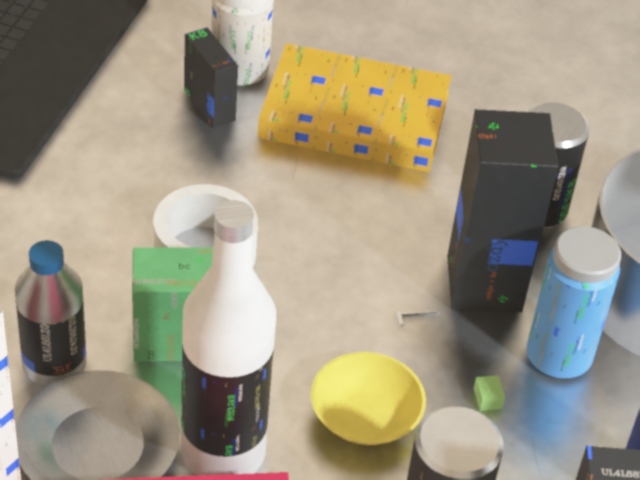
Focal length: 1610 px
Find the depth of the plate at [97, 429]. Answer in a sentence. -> Along the camera's viewing axis, the plate at [97, 429] is 5 feet out.
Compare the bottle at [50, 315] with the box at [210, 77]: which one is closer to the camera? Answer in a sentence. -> Between the bottle at [50, 315] and the box at [210, 77], the one that comes first in depth is the bottle.
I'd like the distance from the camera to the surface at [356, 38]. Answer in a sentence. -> The distance between the lens and the surface at [356, 38] is 6 feet.
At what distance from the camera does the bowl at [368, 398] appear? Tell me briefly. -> The camera depth at the bowl at [368, 398] is 5 feet.
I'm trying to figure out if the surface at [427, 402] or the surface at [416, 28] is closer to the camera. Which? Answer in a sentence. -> For the surface at [427, 402] versus the surface at [416, 28], closer to the camera is the surface at [427, 402].
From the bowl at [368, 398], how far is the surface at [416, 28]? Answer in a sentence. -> The vector from the bowl at [368, 398] to the surface at [416, 28] has a length of 2 feet.
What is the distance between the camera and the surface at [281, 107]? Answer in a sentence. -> The distance from the camera to the surface at [281, 107] is 6 feet.
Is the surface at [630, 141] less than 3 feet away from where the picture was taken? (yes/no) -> No
